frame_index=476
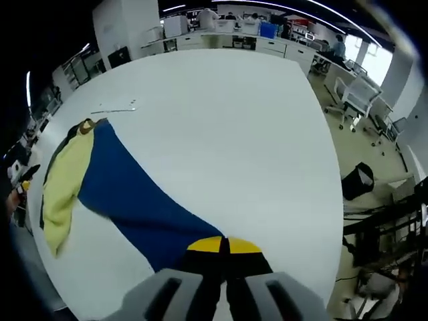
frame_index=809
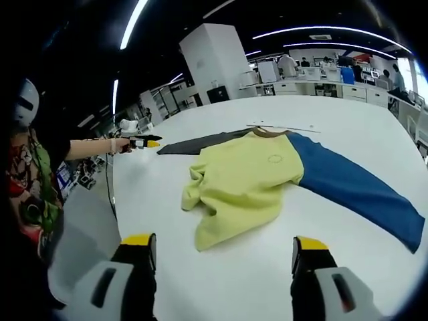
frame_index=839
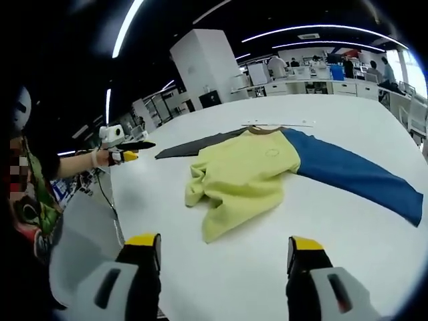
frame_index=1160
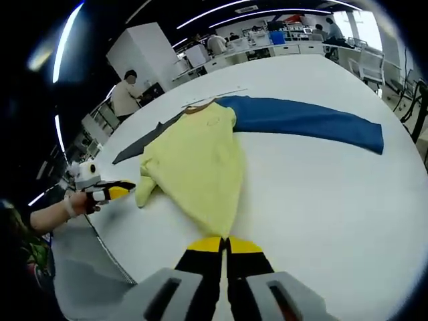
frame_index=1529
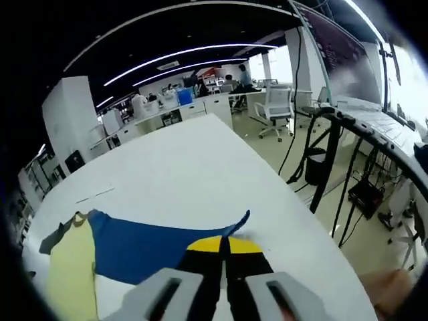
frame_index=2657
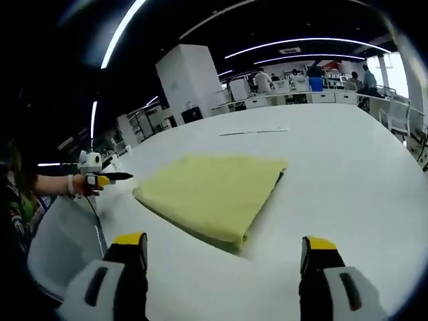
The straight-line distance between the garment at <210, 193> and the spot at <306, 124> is 42.4 centimetres.
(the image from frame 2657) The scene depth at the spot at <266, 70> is 514.5 centimetres.
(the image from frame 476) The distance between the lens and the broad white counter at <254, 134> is 21.7 centimetres.
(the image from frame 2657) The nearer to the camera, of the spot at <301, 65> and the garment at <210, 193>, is the garment at <210, 193>.
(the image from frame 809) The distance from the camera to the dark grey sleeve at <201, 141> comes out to 54.4 centimetres.
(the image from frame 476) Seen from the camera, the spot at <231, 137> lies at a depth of 21.3 centimetres.
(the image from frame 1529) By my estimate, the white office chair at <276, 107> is 185.2 centimetres from the camera.
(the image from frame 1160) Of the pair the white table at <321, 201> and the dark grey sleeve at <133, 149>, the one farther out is the dark grey sleeve.
